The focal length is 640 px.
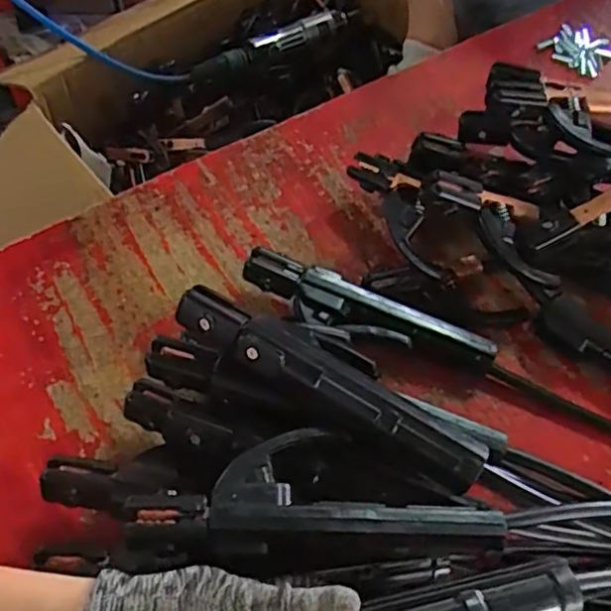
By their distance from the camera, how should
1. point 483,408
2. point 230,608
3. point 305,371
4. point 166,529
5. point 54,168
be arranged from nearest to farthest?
point 230,608 → point 166,529 → point 305,371 → point 483,408 → point 54,168

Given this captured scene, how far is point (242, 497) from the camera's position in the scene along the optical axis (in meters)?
0.335

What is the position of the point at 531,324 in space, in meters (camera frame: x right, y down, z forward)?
(0.181, 0.016, 0.514)

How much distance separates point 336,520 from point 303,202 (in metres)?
0.308

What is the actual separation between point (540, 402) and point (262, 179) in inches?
11.88

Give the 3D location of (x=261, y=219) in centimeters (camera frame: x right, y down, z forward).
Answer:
(-3.8, -7.4, 55.2)

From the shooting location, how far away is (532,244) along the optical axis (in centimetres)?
47.3

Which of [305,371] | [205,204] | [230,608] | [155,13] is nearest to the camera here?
[230,608]

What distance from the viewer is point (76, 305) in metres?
0.508

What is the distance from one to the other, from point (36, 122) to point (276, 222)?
0.335m

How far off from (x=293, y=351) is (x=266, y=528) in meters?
0.101

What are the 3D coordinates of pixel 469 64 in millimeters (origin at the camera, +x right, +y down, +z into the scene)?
(165, -241, 641)

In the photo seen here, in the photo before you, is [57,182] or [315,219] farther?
[57,182]

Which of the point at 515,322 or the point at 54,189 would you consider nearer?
the point at 515,322

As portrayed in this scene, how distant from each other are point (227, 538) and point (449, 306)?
0.886 feet

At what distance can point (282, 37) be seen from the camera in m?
0.802

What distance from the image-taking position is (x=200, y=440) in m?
0.388

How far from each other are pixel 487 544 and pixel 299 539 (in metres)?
0.100

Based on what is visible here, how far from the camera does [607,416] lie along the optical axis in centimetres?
48.4

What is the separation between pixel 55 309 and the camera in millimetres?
505

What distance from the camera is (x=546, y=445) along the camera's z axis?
47.4cm

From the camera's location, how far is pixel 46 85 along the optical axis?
71.5 centimetres
